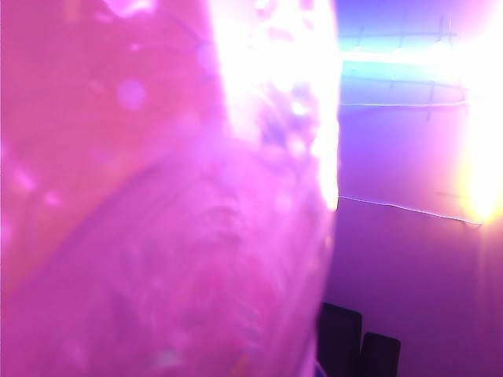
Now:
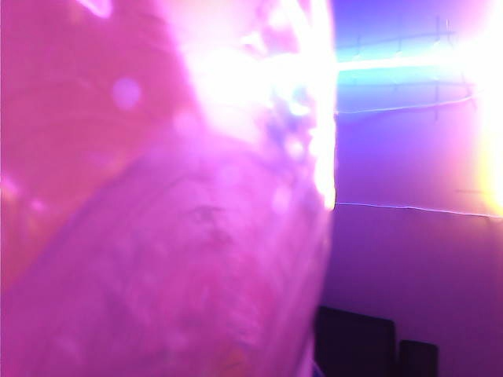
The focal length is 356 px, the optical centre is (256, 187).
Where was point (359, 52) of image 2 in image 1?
[360, 43]
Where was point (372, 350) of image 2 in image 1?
[339, 340]
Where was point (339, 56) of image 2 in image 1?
[341, 45]
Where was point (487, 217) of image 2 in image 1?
[465, 222]
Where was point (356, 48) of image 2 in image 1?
[357, 39]
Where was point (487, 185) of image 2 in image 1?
[468, 191]
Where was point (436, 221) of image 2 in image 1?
[415, 221]
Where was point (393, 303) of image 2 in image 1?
[363, 296]
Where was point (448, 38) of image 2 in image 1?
[449, 39]
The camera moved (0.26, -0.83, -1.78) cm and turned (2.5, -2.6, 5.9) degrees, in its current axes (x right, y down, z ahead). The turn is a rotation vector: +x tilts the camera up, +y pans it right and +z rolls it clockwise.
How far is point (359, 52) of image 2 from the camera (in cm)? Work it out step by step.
Same point in image 1: (360, 43)
Lens distortion: small
Without the rotation = (360, 43) rotated by (-2.5, 2.6, -5.9) degrees = (361, 48)
Parallax in y = 48 - 52 = -4 px, too small to triangulate
Depth ≈ 154.9 cm
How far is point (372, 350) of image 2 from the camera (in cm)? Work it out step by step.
Same point in image 1: (339, 340)
Lens distortion: small
Without the rotation = (339, 340) rotated by (-2.5, 2.6, -5.9) degrees = (375, 350)
Parallax in x = 375 - 372 = 3 px, too small to triangulate
Depth ≈ 146.6 cm
